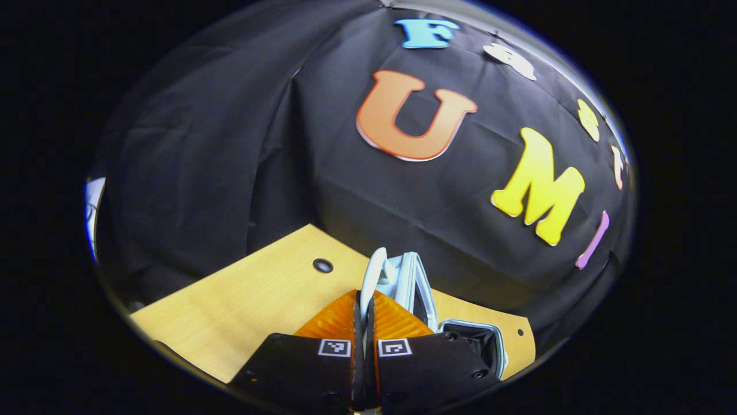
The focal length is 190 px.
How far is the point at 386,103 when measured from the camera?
1.386 feet

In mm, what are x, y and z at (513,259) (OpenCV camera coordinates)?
(444, 172, 404)

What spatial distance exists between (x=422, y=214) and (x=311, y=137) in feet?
1.30

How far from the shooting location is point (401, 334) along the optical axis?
7.2 centimetres

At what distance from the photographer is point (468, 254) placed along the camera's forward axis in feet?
1.46

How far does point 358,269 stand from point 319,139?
42.5 cm

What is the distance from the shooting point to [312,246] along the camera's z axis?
1.549 feet

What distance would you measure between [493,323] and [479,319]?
2.85 inches

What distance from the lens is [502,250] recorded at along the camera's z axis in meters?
0.41

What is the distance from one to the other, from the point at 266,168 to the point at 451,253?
25.11 inches

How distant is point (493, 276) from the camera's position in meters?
0.43

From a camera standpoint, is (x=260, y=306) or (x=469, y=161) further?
(x=469, y=161)

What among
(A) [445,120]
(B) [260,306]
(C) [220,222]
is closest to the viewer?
(B) [260,306]

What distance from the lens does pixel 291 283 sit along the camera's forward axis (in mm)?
321

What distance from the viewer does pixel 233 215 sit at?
49.5 cm

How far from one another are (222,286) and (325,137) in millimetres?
484

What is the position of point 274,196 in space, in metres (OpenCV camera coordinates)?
(-0.314, -0.050, 0.560)

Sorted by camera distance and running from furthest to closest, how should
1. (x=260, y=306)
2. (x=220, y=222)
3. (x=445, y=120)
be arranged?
1. (x=220, y=222)
2. (x=445, y=120)
3. (x=260, y=306)

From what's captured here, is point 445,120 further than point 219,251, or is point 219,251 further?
point 219,251

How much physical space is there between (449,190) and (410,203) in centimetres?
10.9

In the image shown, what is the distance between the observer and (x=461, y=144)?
0.40m

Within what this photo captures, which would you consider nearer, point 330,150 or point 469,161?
point 469,161

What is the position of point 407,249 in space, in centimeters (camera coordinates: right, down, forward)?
(11.3, 12.8, 49.4)
